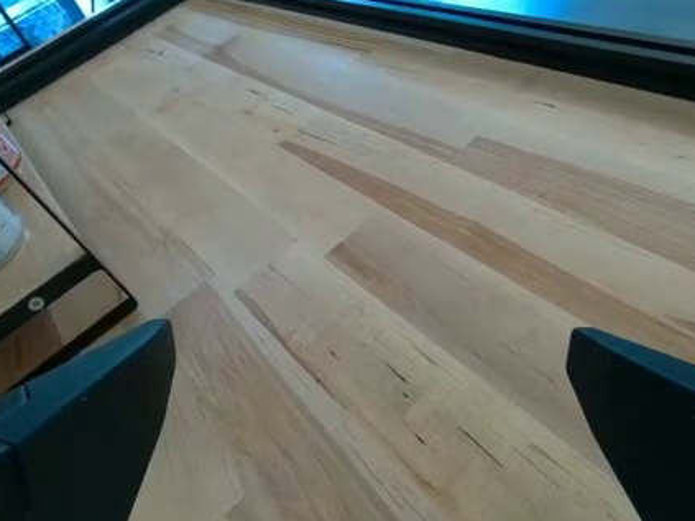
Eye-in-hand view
### Tell me how far into the scene the spot at (400, 270) sits, measured from the camera. Measure in centimeters. Return JSON.
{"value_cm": 25.9}

### Find the distance between the spot at (447, 447) and the camera. Measure in centimeters. Return JSON.
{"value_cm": 19.5}

### Could you estimate how far the spot at (359, 38) is from the camera in centimeters? Return JSON.
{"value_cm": 43.8}

### Estimate depth: the spot at (679, 449). Measure in centimeters. Return JSON.
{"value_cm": 8.2}

### How far off is the spot at (278, 137) from whoever took this picture in centimeters? Return JSON.
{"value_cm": 37.5}

